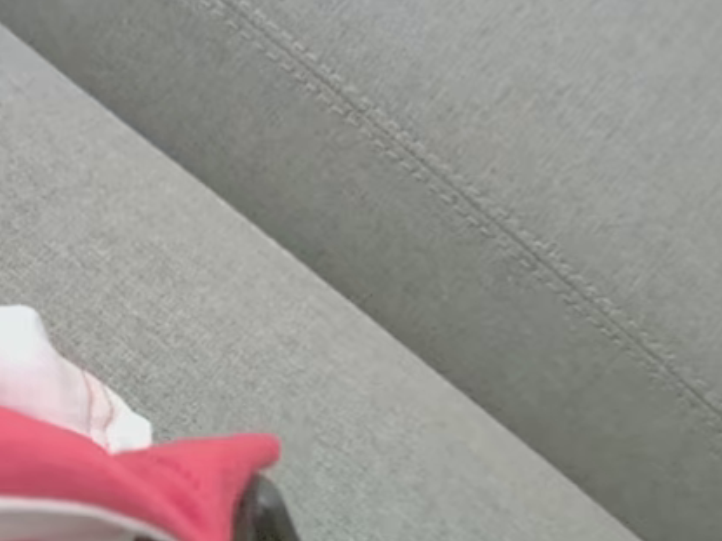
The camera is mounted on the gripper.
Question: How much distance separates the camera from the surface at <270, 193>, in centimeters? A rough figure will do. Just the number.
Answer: 33

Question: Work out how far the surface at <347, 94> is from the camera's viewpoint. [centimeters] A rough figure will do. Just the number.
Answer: 34

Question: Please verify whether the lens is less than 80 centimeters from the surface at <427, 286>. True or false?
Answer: True.

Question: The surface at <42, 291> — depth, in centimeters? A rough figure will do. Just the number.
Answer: 20

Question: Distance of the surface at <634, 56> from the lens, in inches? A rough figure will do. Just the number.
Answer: 16

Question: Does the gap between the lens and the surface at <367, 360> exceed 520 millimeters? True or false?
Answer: False.

